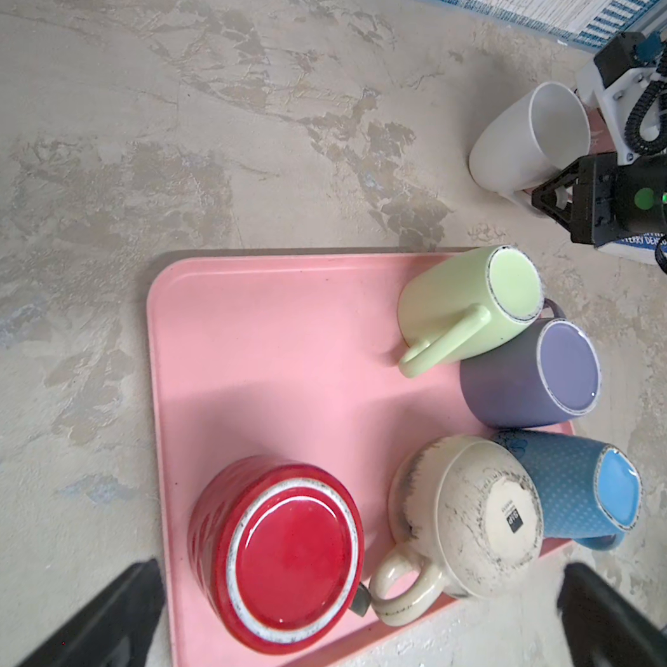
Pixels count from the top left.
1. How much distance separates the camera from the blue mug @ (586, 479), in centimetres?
30.2 centimetres, roughly.
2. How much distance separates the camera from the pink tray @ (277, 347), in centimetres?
33.1 centimetres, roughly.
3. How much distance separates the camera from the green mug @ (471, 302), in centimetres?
31.4 centimetres, roughly.
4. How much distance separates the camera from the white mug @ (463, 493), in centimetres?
27.5 centimetres, roughly.
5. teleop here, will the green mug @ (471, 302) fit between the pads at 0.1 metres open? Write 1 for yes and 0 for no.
1
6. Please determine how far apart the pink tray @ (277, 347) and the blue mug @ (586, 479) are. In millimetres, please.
Around 242 millimetres, point to point.
